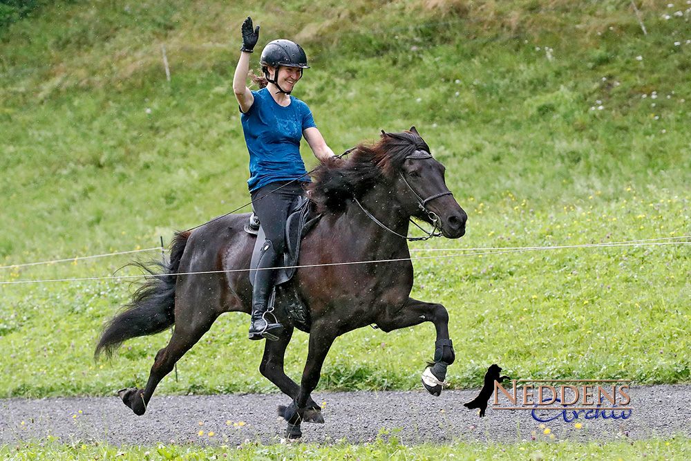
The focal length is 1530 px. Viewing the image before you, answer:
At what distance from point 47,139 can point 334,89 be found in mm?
9705

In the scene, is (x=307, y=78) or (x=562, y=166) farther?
(x=307, y=78)

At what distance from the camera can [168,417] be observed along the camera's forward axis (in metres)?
16.9

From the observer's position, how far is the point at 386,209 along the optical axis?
12406 mm

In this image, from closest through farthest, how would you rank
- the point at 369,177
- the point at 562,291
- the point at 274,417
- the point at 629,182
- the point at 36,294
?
the point at 369,177
the point at 274,417
the point at 562,291
the point at 36,294
the point at 629,182

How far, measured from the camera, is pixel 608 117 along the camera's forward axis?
40844 millimetres

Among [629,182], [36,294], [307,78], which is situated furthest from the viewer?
[307,78]

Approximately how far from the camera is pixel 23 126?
52406 millimetres

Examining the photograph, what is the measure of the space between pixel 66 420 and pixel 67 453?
4.89 m

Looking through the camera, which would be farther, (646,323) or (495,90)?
(495,90)

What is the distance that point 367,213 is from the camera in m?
12.5

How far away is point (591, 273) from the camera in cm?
2183

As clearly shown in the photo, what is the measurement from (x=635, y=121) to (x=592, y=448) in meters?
30.3

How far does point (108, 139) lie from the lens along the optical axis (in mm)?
50031

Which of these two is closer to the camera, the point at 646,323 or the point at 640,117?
the point at 646,323

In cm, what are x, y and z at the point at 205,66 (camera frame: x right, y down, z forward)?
(-497, -584, 5444)

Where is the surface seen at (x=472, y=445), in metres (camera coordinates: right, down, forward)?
(0.97, 1.65, 11.73)

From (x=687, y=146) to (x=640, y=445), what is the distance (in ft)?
89.3

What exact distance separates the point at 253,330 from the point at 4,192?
34.8m

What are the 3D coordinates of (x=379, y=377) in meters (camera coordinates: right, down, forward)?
(0.40, 1.72, 17.98)

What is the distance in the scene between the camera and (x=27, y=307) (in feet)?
88.9

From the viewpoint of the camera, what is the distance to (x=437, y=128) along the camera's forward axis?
43375mm

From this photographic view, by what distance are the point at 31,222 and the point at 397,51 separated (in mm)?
14748
